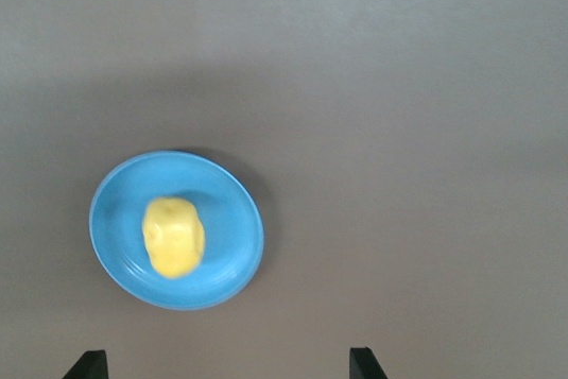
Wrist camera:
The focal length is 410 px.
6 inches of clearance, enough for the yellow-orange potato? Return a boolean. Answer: True
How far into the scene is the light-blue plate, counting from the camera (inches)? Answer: Approx. 18.8 inches.
